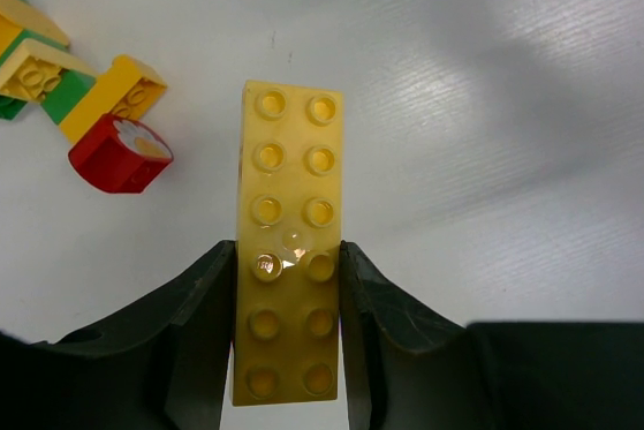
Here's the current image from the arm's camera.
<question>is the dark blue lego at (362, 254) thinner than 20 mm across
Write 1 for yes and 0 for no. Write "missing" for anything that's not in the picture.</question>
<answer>missing</answer>
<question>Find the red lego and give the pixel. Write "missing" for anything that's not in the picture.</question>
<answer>(119, 155)</answer>
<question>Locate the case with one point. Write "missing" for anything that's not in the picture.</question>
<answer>missing</answer>
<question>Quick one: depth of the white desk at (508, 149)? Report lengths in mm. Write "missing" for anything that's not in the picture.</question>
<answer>311</answer>
